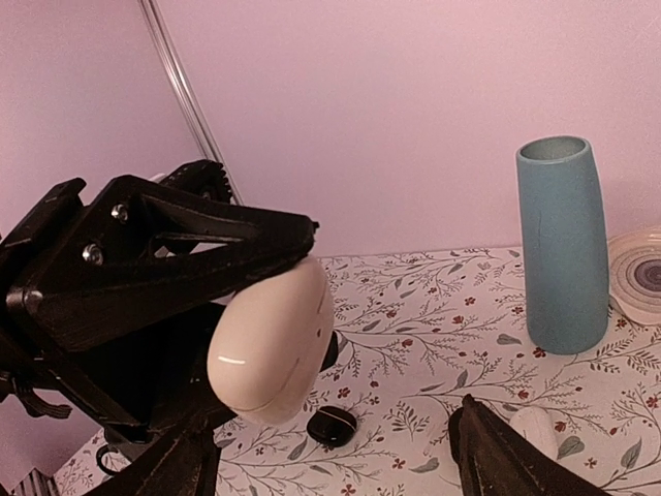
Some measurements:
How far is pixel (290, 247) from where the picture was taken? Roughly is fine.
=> Roughly 9cm
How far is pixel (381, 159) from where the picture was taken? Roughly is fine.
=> Roughly 59cm
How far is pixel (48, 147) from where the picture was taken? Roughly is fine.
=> Roughly 50cm
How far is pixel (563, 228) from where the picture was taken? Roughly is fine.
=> Roughly 25cm
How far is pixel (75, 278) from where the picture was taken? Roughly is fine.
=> Roughly 7cm
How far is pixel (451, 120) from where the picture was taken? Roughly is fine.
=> Roughly 49cm
